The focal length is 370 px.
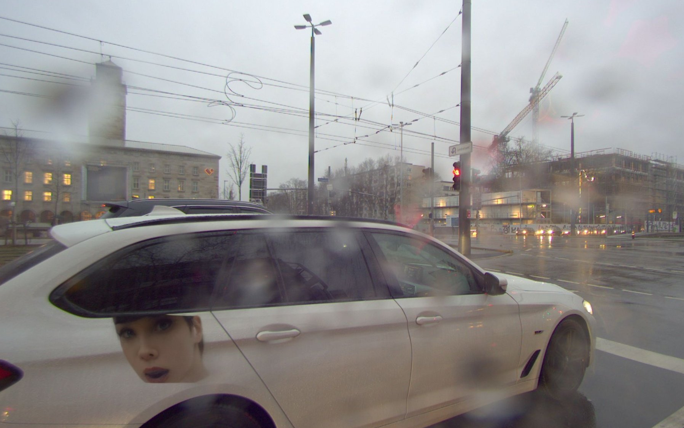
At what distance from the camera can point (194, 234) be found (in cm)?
198

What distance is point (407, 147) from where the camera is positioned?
15.1 m

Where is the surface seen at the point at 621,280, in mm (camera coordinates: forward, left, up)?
(8161, -6188, -1420)

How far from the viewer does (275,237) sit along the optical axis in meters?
2.17

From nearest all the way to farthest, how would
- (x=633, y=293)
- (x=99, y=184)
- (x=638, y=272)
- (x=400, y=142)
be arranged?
1. (x=633, y=293)
2. (x=638, y=272)
3. (x=400, y=142)
4. (x=99, y=184)

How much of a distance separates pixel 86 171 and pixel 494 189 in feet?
235

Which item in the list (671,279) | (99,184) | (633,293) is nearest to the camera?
(633,293)

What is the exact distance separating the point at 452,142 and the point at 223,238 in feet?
46.2

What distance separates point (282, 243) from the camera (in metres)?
2.19

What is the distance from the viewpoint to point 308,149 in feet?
83.8

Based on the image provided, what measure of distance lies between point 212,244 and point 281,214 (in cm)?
44

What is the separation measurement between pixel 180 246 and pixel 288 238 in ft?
1.93

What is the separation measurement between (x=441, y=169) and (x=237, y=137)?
499 inches

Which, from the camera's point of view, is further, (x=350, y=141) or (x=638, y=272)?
(x=350, y=141)

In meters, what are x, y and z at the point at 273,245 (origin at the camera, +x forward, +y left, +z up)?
(2.16, 0.39, -0.17)

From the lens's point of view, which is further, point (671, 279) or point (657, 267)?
point (657, 267)

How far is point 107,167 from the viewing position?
156ft

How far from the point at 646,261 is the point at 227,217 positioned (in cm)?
1503

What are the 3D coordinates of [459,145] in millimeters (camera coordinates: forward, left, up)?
(14594, -4621, 2585)

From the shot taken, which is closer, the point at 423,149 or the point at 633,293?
the point at 633,293

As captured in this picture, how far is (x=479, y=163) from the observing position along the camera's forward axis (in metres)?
14.4

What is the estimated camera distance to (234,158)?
71.1ft

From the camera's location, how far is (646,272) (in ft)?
32.3
